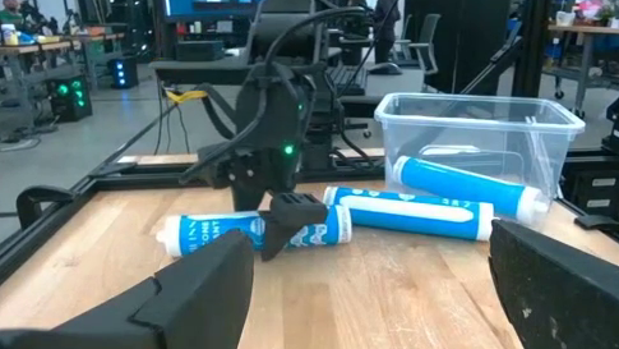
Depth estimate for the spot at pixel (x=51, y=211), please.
The depth is 57.3 cm.
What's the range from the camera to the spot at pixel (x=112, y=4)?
It's 507.0 cm away.
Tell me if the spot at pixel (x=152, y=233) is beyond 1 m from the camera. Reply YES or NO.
NO
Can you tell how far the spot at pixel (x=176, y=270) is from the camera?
I'd say 8.0 cm.
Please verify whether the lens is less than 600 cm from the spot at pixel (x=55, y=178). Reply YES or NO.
YES
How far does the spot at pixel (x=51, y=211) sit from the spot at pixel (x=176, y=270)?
Around 59.0 cm.
